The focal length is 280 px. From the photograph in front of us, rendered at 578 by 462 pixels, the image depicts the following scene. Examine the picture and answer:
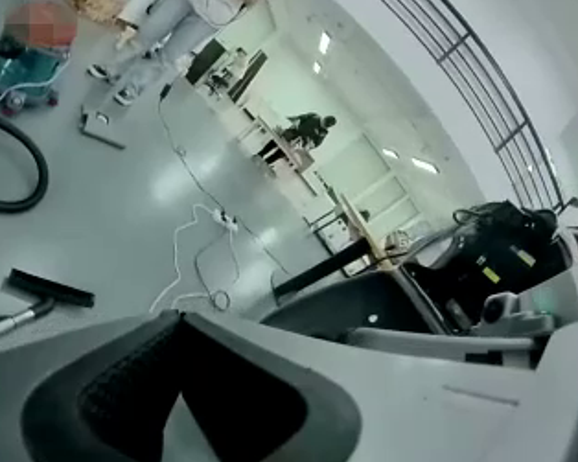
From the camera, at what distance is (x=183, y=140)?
214.1 centimetres

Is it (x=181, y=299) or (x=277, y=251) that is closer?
(x=181, y=299)

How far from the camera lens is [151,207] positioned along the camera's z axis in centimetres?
126.2

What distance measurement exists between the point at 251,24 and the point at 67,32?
20.699 feet

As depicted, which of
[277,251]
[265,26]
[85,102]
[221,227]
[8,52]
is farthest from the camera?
[265,26]

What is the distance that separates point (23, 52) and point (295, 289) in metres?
2.102

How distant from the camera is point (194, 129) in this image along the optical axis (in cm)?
255.9

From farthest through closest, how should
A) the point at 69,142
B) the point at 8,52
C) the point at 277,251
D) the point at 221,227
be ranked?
the point at 277,251, the point at 221,227, the point at 69,142, the point at 8,52

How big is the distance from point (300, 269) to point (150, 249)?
1.901 meters

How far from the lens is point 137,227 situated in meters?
1.094

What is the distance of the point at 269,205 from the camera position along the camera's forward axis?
3231 mm

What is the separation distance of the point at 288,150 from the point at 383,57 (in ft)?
6.526

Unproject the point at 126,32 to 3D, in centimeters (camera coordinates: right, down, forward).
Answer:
(-188.4, -254.5, 253.1)

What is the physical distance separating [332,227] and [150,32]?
13.320 ft

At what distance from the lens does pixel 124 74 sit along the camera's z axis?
1.515 meters

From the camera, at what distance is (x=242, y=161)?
11.275 ft

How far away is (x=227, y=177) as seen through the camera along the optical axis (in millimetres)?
2545

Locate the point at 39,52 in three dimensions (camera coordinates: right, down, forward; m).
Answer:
(-0.854, -0.648, 0.591)

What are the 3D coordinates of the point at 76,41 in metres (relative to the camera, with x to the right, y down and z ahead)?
(-1.549, -1.490, 1.401)

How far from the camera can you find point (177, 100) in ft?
8.927

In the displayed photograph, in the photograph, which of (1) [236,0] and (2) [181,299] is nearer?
(2) [181,299]

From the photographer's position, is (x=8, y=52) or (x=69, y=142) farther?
(x=69, y=142)

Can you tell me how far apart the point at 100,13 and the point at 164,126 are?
1768mm
